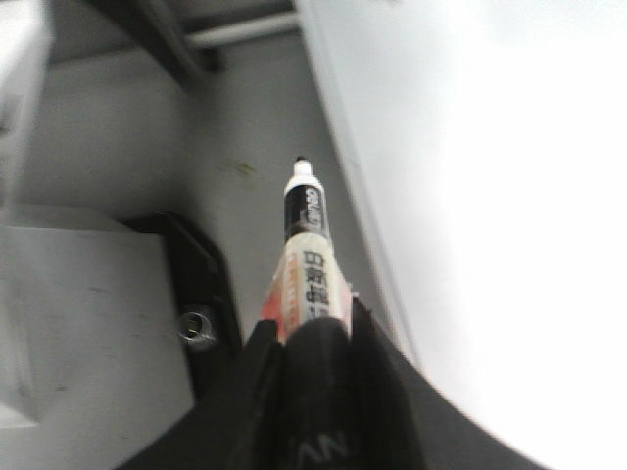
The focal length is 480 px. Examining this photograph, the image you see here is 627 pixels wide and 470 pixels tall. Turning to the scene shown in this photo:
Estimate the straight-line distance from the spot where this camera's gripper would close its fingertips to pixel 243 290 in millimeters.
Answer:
993

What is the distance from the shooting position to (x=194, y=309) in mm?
911

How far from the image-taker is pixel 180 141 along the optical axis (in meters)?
1.158

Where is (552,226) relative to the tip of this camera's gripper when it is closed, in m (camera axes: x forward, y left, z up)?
(0.194, -0.151, 0.030)

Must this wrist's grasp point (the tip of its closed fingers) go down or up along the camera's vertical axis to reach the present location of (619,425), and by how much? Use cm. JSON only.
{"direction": "down", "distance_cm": 8.9}

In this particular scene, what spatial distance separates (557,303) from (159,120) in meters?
1.043

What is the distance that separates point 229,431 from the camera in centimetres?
6.9

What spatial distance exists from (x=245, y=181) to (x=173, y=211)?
7.03 inches

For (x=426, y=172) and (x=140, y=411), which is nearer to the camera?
(x=426, y=172)

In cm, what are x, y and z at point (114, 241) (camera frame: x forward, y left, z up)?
(75.1, 30.4, -2.7)

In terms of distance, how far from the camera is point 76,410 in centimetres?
56.6

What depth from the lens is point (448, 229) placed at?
0.372 m

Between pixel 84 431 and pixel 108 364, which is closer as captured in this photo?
pixel 84 431

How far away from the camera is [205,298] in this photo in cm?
95.9

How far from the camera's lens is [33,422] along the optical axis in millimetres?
499

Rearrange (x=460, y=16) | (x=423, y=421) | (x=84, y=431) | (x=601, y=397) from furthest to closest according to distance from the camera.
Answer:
1. (x=84, y=431)
2. (x=460, y=16)
3. (x=601, y=397)
4. (x=423, y=421)

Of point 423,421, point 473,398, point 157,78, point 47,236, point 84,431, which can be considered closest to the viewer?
point 423,421

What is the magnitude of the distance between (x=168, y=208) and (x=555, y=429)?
95.3cm

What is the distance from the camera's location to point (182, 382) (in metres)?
0.840

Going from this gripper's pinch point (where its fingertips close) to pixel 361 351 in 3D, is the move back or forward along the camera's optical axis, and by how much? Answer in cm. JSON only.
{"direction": "back", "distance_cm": 2.0}

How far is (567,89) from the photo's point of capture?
295mm

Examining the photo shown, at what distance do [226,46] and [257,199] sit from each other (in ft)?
1.321

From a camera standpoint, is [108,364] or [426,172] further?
[108,364]

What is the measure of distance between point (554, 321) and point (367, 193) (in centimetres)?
18.4

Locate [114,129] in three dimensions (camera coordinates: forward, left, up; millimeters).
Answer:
(1152, 466, 223)

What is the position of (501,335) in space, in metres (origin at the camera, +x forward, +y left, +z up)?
(0.347, -0.136, -0.080)

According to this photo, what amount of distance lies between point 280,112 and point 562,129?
93.8cm
